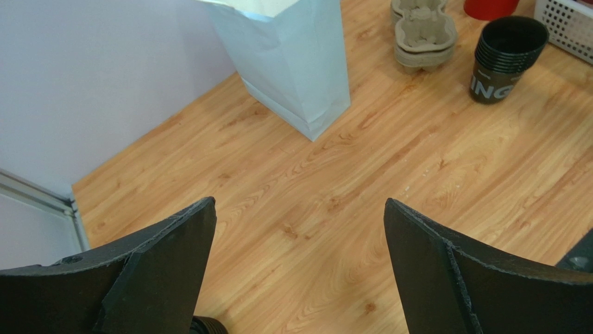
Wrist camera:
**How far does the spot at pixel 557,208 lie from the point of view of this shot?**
Somewhere near 0.442 m.

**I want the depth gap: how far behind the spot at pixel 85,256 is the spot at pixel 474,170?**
Approximately 0.417 m.

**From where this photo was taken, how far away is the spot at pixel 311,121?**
Its depth is about 0.545 m.

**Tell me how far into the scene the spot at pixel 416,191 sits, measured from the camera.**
I'd estimate 0.500 m.

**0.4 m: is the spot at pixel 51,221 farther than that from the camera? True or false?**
True

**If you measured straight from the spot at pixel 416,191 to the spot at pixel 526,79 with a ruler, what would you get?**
Around 0.314 m, point to point.

